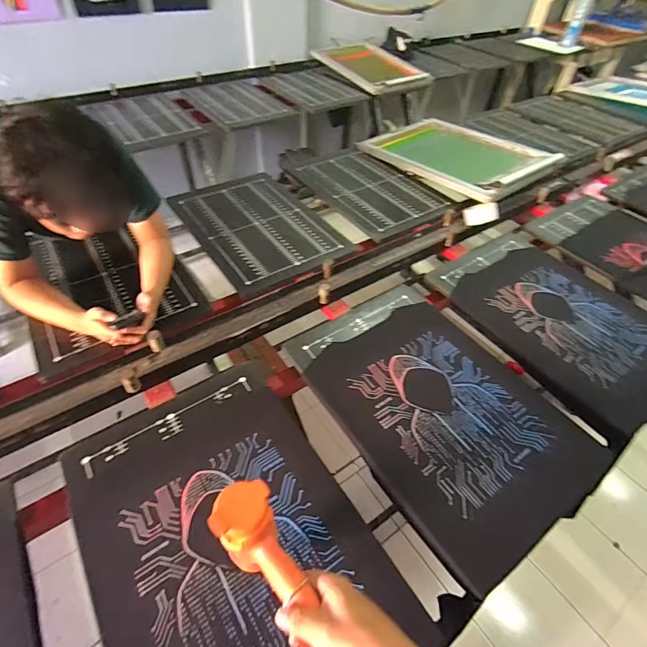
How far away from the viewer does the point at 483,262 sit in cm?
118.7

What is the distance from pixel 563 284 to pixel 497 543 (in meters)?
0.812

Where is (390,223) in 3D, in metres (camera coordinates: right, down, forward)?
(0.232, -0.346, 1.312)

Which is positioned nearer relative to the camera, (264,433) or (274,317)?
(264,433)

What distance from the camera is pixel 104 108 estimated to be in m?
2.065

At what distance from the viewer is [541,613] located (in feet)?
4.931

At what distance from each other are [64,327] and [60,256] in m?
0.340

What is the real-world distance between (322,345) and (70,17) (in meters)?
2.349

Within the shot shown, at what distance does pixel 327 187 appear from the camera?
4.933 feet

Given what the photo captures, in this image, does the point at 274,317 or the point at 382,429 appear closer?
the point at 382,429

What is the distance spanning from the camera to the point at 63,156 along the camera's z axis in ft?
2.369

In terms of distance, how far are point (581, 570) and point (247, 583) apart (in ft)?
4.721

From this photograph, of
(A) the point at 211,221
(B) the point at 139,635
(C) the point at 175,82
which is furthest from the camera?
(C) the point at 175,82

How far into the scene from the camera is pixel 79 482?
2.247 ft

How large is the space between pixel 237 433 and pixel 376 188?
1.106 metres

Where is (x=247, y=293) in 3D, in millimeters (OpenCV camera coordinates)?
(-212, -83, 1055)

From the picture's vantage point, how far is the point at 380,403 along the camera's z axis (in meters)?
0.816

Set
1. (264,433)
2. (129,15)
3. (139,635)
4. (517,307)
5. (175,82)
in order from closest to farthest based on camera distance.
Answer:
(139,635), (264,433), (517,307), (129,15), (175,82)

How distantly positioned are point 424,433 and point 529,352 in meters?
0.418

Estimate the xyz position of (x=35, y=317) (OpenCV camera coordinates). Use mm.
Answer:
(-698, -14, 915)

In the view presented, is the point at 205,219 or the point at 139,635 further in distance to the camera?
the point at 205,219

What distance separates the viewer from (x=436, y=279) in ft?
3.679

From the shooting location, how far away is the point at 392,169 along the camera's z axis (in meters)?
1.591
